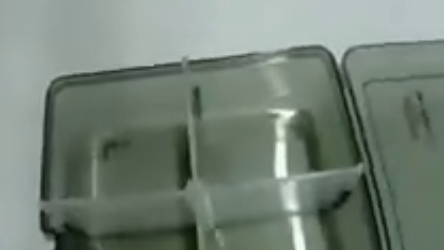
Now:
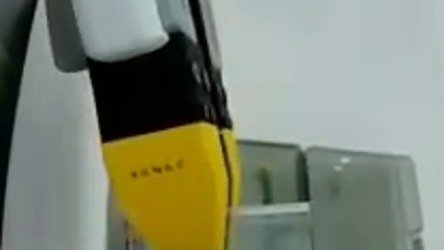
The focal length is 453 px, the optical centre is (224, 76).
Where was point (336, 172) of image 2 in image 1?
[415, 91]
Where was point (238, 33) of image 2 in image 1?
out of view
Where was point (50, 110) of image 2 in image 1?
out of view
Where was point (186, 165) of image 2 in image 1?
moved
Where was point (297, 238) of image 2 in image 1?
[361, 211]
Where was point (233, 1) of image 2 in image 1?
out of view
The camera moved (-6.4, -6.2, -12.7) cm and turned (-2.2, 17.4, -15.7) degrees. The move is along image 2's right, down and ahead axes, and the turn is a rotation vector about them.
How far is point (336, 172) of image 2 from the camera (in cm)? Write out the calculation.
Same point in image 1: (415, 91)
Lens distortion: too large to triangulate
Estimated depth ≈ 33.4 cm
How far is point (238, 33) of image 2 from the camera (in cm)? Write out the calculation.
Same point in image 1: out of view, so can't triangulate
Estimated depth ≈ 39.4 cm
